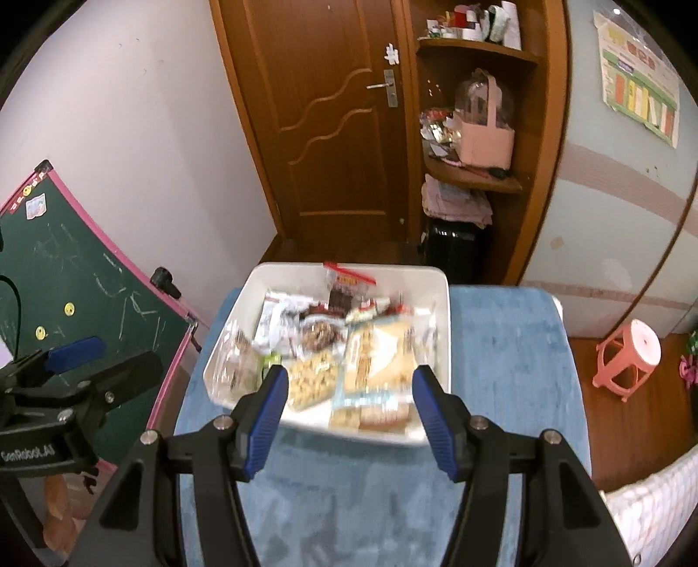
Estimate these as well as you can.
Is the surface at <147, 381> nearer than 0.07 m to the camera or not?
no
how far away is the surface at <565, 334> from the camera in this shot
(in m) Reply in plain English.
Measured from the camera, the surface at <565, 334> is 0.359 m away.
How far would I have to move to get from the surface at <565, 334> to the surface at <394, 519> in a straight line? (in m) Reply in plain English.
The distance from the surface at <565, 334> to the surface at <394, 519> is 0.406 m.
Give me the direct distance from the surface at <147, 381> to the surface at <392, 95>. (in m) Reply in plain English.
The Euclidean distance from the surface at <147, 381> to the surface at <392, 95> measures 1.313 m.
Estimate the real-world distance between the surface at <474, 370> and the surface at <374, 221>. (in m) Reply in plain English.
The direct distance between the surface at <474, 370> and the surface at <374, 221> works out to 1.303 m.
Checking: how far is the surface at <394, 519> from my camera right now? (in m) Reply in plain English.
From the lens, the surface at <394, 519> is about 0.245 m away.
